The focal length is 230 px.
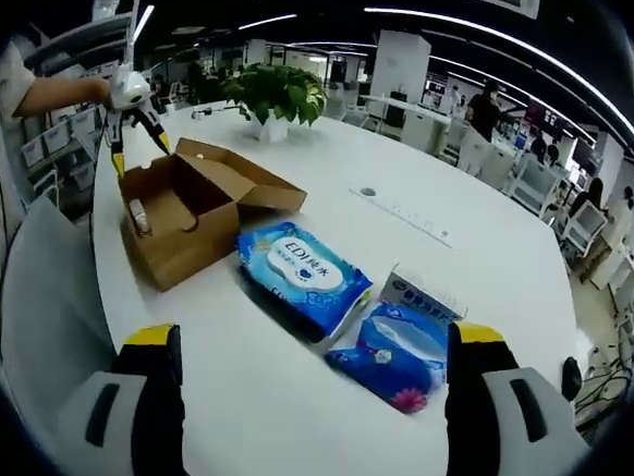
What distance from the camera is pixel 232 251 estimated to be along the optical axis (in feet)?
1.152

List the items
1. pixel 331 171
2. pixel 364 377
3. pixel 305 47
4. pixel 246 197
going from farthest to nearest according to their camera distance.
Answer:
pixel 305 47 → pixel 331 171 → pixel 246 197 → pixel 364 377

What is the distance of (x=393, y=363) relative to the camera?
19.4cm

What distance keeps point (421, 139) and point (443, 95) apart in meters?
2.641

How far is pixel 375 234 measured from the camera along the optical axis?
0.429 meters

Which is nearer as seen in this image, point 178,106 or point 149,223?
point 149,223

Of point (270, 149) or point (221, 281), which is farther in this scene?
point (270, 149)

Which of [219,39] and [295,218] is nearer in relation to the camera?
[295,218]

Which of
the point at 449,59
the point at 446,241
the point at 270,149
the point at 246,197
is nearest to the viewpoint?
the point at 246,197

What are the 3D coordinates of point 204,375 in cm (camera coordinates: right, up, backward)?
(-12.7, -15.8, -20.5)

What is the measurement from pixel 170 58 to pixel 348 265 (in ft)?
22.505

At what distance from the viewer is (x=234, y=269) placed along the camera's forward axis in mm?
329

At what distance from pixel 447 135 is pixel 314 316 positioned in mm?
3096

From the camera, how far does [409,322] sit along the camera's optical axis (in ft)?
0.730

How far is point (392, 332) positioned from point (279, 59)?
682.7 cm

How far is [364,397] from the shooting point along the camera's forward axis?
210 millimetres

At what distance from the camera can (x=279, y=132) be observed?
76.3 cm

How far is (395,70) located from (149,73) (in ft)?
20.025

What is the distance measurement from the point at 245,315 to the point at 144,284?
17.4 cm

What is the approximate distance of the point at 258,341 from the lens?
251 millimetres

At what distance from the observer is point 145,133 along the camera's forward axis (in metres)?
0.864

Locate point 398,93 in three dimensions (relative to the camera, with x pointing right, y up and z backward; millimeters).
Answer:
(1848, 3234, -4191)

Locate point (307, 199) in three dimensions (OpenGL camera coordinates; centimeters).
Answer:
(-2.0, 8.3, -49.4)
